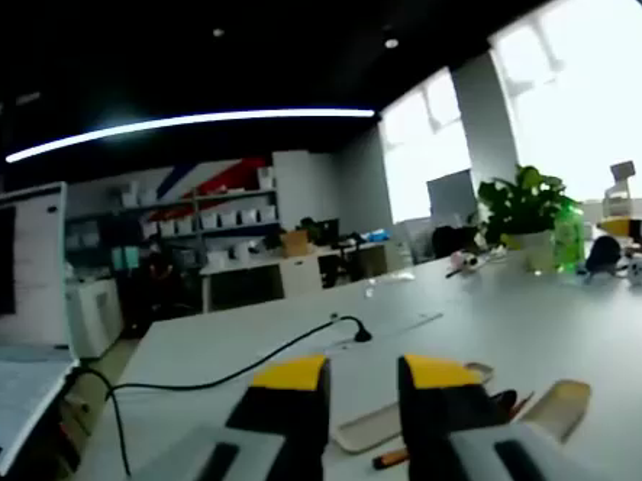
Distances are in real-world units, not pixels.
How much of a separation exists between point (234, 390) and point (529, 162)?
2826 mm

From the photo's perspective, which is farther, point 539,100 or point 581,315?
point 539,100

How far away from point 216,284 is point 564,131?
472.7cm

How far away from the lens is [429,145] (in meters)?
3.455

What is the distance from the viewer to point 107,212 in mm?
4203

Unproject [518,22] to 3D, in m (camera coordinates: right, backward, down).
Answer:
(1.677, -1.734, -1.956)

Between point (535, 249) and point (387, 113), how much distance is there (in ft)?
12.592

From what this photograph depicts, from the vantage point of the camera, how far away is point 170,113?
11.487ft

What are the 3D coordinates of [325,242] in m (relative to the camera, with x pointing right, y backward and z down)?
(0.050, -3.590, 0.025)

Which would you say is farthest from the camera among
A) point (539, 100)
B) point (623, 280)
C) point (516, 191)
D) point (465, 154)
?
point (465, 154)

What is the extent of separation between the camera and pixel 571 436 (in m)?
0.171

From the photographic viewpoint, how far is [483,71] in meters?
2.395

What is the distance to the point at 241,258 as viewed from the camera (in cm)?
304.5

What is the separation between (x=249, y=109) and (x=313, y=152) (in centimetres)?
221.1

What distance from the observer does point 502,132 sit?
2386 mm

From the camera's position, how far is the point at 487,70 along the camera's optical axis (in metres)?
2.339

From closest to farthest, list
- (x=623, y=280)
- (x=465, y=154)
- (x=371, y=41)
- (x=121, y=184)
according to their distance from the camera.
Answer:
(x=623, y=280), (x=371, y=41), (x=465, y=154), (x=121, y=184)

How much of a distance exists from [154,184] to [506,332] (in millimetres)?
5366

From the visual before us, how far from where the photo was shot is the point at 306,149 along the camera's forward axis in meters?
5.436

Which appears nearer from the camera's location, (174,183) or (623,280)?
(623,280)

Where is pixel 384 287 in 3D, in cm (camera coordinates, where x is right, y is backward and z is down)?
(22.7, -106.9, 17.1)

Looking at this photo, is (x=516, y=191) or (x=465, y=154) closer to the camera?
(x=516, y=191)

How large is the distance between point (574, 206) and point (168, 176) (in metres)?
5.468
